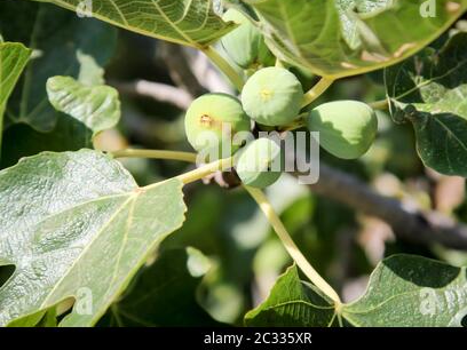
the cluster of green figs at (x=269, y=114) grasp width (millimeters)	103
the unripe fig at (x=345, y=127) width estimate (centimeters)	3.2
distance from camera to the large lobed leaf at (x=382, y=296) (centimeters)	74.5
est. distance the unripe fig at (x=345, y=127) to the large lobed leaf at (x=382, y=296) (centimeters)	11.5
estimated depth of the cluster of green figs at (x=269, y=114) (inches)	26.9
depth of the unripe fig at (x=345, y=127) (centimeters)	69.3
